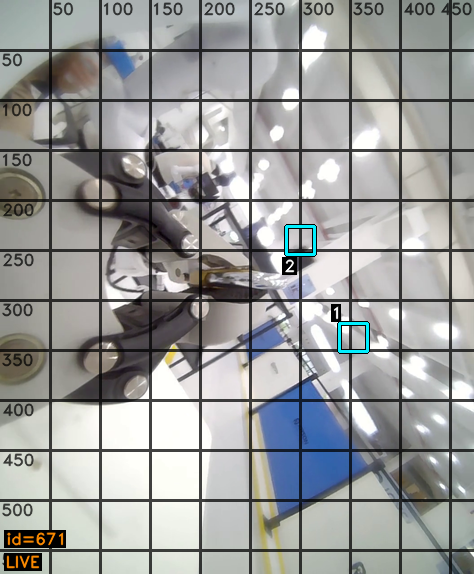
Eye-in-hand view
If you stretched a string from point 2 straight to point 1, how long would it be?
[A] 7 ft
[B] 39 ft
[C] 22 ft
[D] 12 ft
D
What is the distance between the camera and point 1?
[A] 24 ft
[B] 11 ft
A
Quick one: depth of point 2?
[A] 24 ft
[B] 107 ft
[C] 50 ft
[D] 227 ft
A
